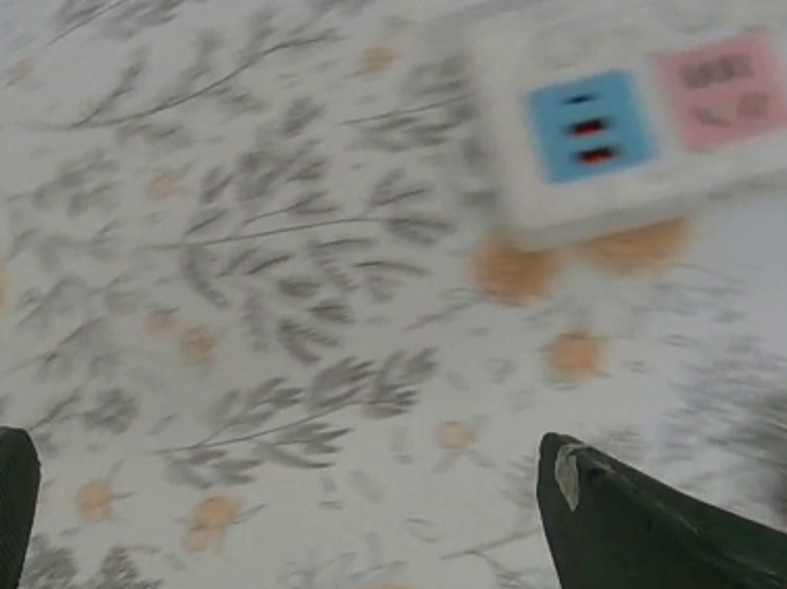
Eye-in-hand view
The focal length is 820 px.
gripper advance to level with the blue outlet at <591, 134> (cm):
14.1
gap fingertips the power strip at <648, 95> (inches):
7.5
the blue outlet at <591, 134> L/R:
right
